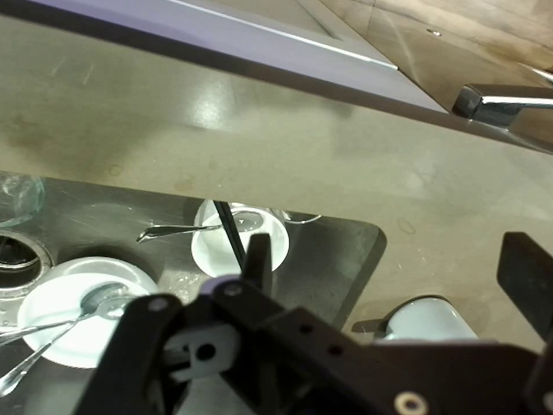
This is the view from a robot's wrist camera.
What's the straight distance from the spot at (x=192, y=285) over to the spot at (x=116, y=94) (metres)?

0.412

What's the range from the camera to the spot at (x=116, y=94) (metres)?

0.257

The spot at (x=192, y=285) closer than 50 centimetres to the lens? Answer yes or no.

No

